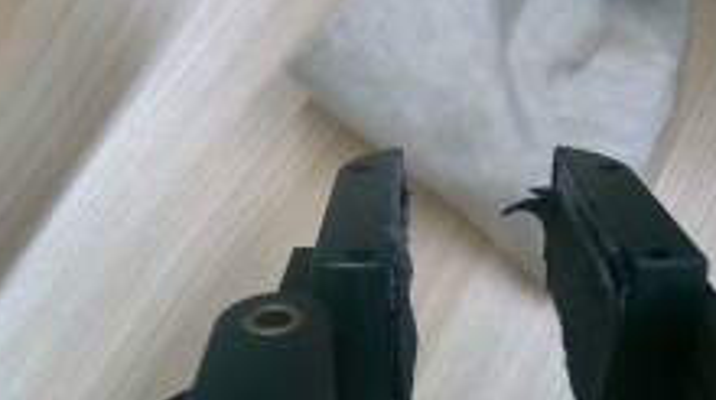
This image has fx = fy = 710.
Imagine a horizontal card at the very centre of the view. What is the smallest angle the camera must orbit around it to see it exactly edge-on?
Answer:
About 76 deg.
